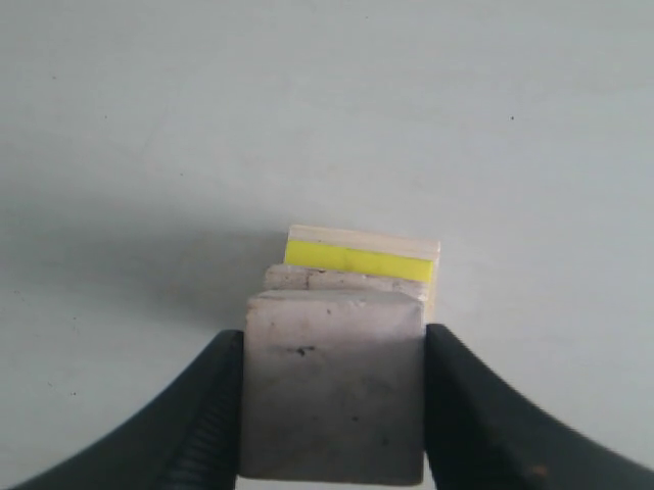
<question>I need the actual distance from point (x=49, y=21) to point (x=80, y=153), not the on-screen one. Answer in cm.</question>
<answer>10.8 cm.</answer>
<question>I need the actual distance from point (x=576, y=123) to point (x=220, y=133), not the on-screen one. Answer in cm.</question>
<answer>24.3 cm.</answer>
<question>I need the actual distance from point (x=276, y=382) to point (x=343, y=110), not the on-screen one. Answer in cm.</question>
<answer>27.5 cm.</answer>
<question>the depth at point (x=80, y=153), in cm?</question>
<answer>37.5 cm.</answer>
<question>Report the depth value at point (x=220, y=133). Answer in cm.</question>
<answer>36.4 cm.</answer>
<question>How much distance separates the camera from point (x=576, y=123), in cm?</question>
<answer>33.6 cm.</answer>
<question>Camera-to-point (x=49, y=21) range, in cm?</question>
<answer>38.9 cm.</answer>
<question>Work out how far point (x=343, y=110) is from the camera's viewpoint. Answer in cm.</question>
<answer>35.4 cm.</answer>
